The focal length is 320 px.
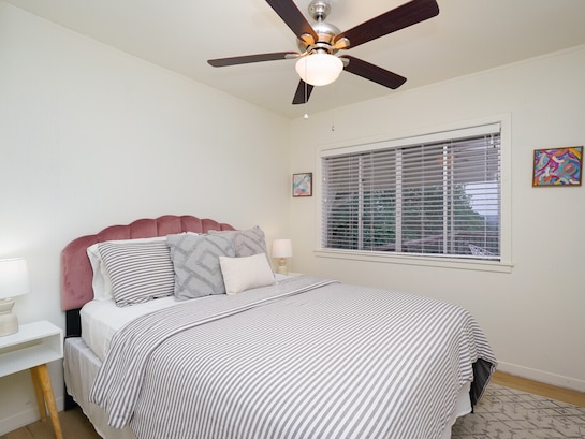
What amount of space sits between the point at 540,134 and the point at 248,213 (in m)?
2.75

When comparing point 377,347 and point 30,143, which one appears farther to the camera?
point 30,143

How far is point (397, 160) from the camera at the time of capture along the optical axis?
10.6 feet

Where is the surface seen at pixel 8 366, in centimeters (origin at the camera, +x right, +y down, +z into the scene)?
(-155, 81, 181)

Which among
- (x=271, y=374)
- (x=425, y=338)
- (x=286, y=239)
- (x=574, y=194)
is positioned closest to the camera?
(x=271, y=374)

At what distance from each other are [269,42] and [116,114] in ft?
4.25

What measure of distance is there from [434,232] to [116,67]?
3.05m

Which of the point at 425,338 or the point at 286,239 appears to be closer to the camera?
the point at 425,338

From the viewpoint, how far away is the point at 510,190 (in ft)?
8.27

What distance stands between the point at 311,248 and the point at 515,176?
7.22ft

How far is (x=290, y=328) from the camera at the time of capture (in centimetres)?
149

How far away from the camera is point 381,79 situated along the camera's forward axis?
6.53 feet

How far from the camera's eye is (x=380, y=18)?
1.41 m

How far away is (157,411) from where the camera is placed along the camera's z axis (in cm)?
129

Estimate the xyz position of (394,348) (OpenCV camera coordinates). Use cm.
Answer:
(42, 53, 127)

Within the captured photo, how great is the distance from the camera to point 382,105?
3251 millimetres

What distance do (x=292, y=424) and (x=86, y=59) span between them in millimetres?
2692

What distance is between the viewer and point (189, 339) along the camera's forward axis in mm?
1399

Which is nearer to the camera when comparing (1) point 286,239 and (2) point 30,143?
(2) point 30,143

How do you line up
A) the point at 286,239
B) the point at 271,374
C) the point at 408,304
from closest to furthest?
1. the point at 271,374
2. the point at 408,304
3. the point at 286,239

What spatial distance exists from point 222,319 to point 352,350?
0.73m

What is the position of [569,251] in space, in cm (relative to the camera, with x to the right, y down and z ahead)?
(211, 25, 229)

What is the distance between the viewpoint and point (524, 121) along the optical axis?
2.46 metres
